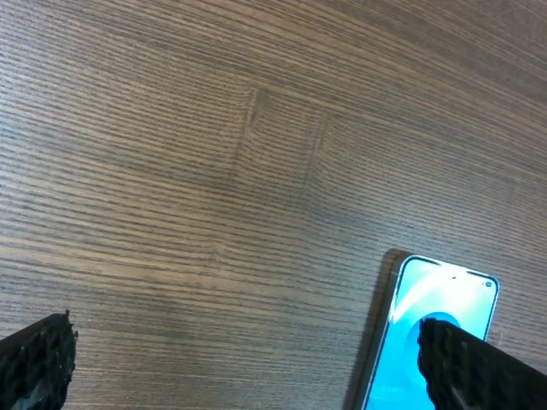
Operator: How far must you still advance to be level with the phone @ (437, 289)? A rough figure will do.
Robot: 3 inches.
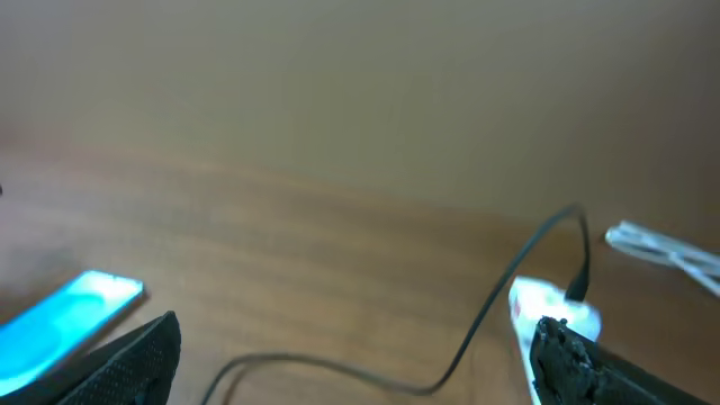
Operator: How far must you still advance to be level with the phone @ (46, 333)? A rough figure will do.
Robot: 6 inches.
